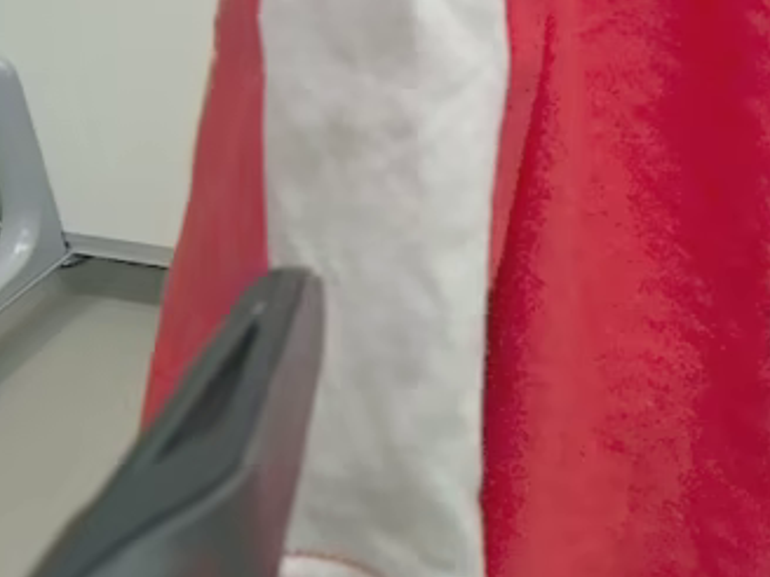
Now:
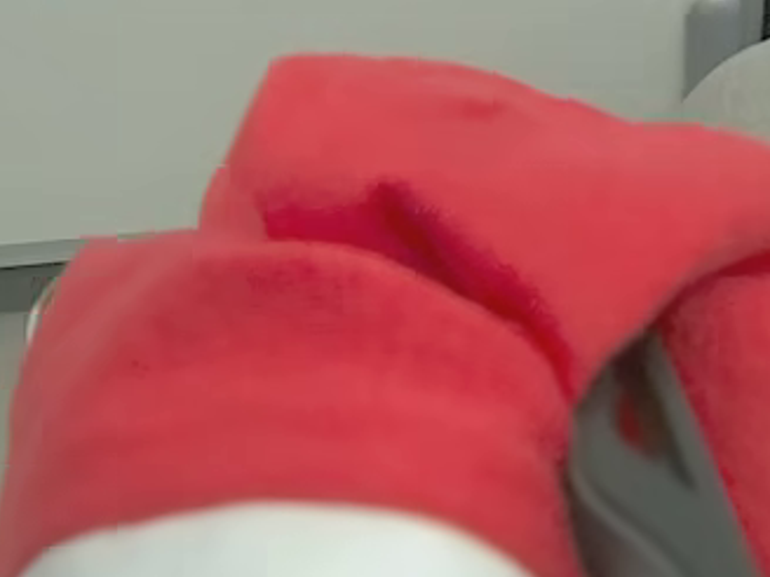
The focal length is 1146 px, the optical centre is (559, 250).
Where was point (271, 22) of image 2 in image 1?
out of view
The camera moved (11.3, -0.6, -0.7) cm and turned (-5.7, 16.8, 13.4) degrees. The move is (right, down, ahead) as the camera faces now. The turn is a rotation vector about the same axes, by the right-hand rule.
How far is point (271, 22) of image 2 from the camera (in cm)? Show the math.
Same point in image 1: out of view, so can't triangulate
Depth ≈ 75.9 cm
